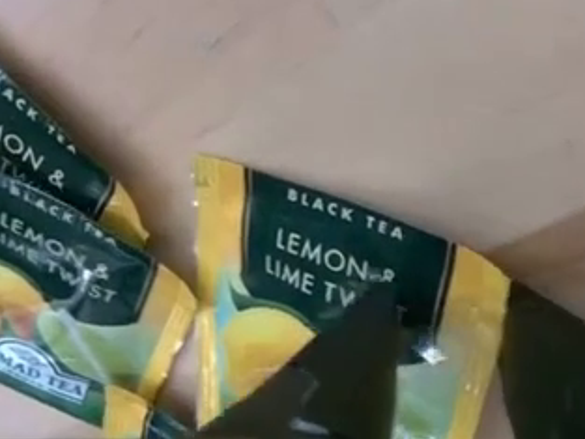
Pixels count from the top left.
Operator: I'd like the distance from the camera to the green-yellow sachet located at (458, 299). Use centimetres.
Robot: Roughly 10.2 cm.
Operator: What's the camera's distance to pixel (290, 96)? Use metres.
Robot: Roughly 0.111 m.
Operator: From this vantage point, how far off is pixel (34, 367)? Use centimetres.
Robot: Roughly 17.2 cm.
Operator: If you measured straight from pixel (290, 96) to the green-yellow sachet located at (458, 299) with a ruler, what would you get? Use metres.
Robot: Roughly 0.047 m.
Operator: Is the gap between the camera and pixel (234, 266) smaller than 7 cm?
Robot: No.
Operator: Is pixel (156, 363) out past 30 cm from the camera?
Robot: No.
